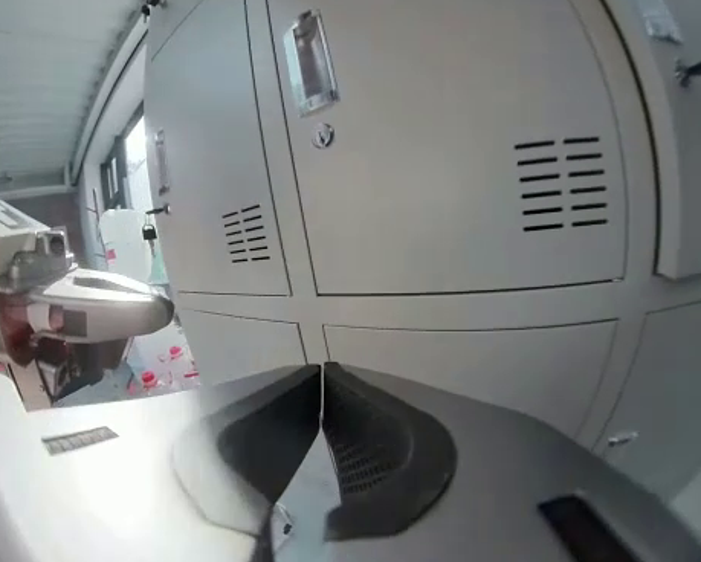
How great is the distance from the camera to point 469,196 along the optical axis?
0.147m

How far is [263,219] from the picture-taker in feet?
0.718

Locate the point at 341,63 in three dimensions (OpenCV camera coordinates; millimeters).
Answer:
(-3, -177, 141)

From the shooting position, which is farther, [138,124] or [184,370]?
[138,124]

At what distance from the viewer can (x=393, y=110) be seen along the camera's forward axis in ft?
0.470

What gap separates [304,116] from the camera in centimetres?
16.8

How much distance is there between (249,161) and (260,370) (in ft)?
0.873

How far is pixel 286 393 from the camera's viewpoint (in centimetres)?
8.4

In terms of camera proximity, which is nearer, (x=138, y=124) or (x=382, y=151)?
(x=382, y=151)

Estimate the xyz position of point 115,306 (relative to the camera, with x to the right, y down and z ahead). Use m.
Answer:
(-0.154, 0.023, 0.109)

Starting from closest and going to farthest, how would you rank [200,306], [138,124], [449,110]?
[449,110] → [200,306] → [138,124]

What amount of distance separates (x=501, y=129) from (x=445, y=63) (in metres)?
0.062

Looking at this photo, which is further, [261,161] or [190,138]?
[190,138]

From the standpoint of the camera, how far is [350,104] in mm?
152

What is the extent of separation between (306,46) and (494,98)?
0.545 ft

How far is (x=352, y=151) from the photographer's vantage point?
16.6cm

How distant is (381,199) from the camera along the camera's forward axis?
171 millimetres

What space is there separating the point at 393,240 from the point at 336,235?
49 millimetres

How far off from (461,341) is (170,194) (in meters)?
0.418

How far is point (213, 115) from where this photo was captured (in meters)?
0.203

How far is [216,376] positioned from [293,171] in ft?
1.208

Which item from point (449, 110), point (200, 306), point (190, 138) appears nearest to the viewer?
point (449, 110)

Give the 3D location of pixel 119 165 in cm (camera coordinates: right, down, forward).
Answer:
(-268.8, -127.7, 170.5)
